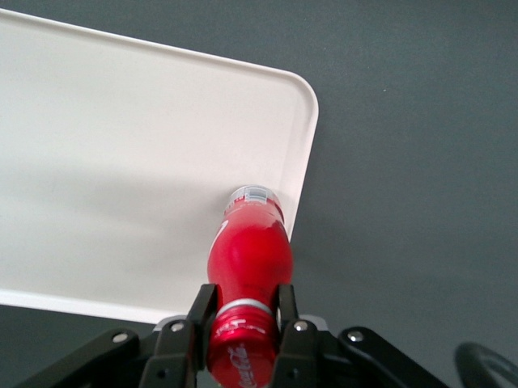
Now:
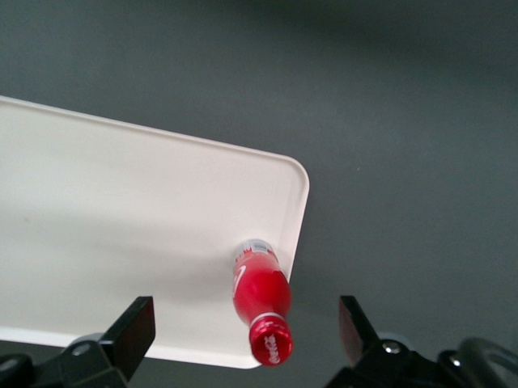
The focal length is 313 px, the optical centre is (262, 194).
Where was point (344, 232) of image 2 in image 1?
[362, 174]
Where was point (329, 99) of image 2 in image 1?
out of view
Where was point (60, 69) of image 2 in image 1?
out of view
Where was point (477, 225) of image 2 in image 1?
out of view
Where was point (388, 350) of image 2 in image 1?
on the gripper
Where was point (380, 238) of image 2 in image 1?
[409, 183]
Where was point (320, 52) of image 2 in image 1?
out of view
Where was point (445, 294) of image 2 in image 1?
[484, 252]
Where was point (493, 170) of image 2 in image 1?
out of view
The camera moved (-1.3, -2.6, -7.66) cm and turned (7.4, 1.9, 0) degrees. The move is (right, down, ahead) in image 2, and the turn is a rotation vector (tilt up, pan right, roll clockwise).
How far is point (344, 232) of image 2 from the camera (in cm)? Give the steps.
In image 1: (362, 174)
Lens distortion: small
Corrected for the turn = (362, 174) rotated by (-7.4, -1.9, 0) degrees = (351, 214)
Disparity in y = 214 - 232 = -18 px
Pixels from centre = 214 - 194 = 20 px
Depth = (focal length * move down - pixels from centre * move ahead) / disparity = (313 * (-2.6) - 20 * (-7.66)) / (-18) = (-813.8 - (-153.2)) / (-18) = -660.6 / (-18) = 36.7 cm
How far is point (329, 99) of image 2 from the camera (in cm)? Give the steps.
In image 1: out of view, so can't triangulate
Depth by eye ~ 35.1 cm
